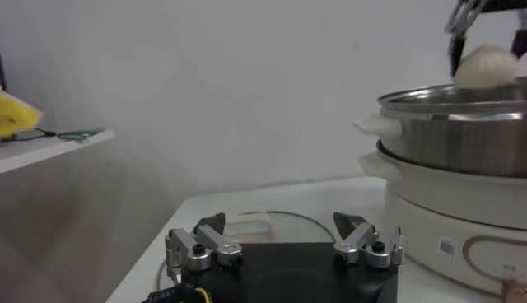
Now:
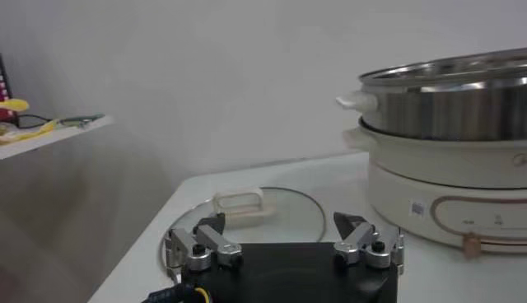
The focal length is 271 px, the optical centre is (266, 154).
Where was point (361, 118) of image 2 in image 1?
[380, 143]
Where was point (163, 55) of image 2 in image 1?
[170, 70]
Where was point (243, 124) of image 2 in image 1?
[249, 143]
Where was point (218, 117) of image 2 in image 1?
[224, 134]
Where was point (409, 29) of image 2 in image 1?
[424, 50]
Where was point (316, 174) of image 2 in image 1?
[326, 198]
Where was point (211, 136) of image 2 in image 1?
[215, 154]
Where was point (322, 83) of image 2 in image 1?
[333, 103]
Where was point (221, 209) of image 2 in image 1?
[226, 236]
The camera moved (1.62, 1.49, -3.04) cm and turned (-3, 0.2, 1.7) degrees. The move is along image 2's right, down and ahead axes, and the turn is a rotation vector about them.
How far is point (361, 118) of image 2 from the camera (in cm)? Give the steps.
Same point in image 1: (380, 143)
Lens distortion: small
Corrected for the turn = (380, 143) rotated by (3, -0.2, -1.7) degrees = (379, 125)
Disparity in x = 379 - 361 = 18 px
Pixels from centre = 379 - 266 = 113 px
Depth = (focal length × move right - pixels from centre × move ahead) / disparity = (271 × 1.62 - 113 × (-3.04)) / 18 = (439.02 - (-343.52)) / 18 = 782.54 / 18 = 43.5 cm
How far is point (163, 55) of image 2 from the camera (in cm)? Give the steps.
Same point in image 1: (170, 70)
Lens distortion: small
Corrected for the turn = (170, 70) rotated by (3, -0.2, -1.7) degrees = (165, 57)
Disparity in x = 165 - 163 = 2 px, too small to triangulate
Depth by eye ≈ 68.5 cm
